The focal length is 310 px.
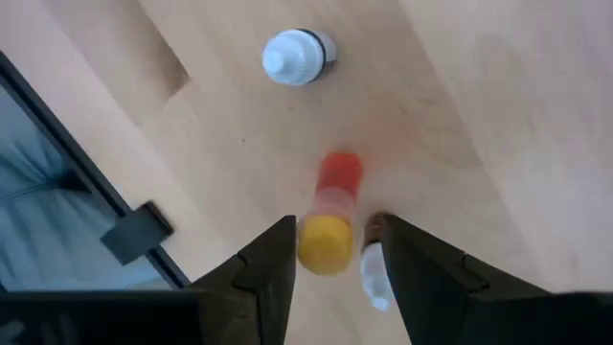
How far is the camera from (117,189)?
192 millimetres

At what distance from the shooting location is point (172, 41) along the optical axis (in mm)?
146

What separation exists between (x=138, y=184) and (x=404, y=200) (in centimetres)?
15.4

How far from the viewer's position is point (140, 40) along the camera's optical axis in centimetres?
15.0

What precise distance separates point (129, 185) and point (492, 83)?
7.79 inches

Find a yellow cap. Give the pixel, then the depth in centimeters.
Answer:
(326, 242), 9.9 centimeters

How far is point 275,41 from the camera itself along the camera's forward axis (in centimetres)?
9.5

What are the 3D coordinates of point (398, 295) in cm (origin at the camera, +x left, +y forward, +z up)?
(-2.7, 9.1, -3.5)

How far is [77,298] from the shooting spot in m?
0.04

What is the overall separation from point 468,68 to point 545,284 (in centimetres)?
10.8

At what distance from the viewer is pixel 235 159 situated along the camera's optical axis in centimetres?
16.3

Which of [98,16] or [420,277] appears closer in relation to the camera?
[420,277]

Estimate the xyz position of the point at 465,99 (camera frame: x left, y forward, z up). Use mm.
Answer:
(-63, 124, 31)

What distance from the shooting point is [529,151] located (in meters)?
0.12

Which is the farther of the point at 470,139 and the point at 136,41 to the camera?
the point at 136,41

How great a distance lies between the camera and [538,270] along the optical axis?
143 millimetres

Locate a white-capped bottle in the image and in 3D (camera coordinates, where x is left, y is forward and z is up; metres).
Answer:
[373,278], at (-0.026, 0.124, -0.041)

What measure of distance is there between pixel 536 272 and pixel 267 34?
165 mm
